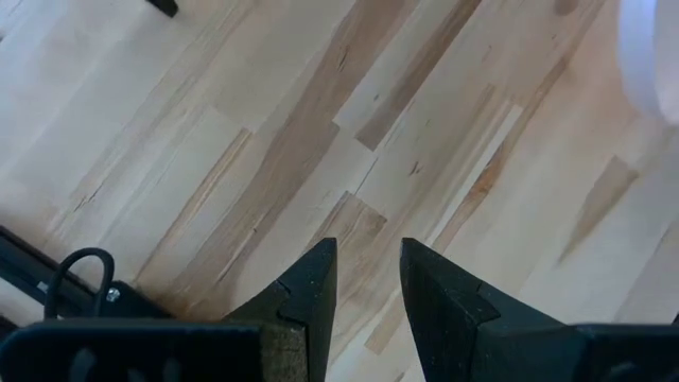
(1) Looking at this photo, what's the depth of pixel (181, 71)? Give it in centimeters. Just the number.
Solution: 28.2
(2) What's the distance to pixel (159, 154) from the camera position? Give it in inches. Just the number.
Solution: 11.0
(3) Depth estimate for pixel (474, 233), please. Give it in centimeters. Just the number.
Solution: 30.1
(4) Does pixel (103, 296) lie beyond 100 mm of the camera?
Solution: Yes
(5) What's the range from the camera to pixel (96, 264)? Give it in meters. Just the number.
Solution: 0.272
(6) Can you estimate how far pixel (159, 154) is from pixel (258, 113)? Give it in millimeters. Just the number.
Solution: 87
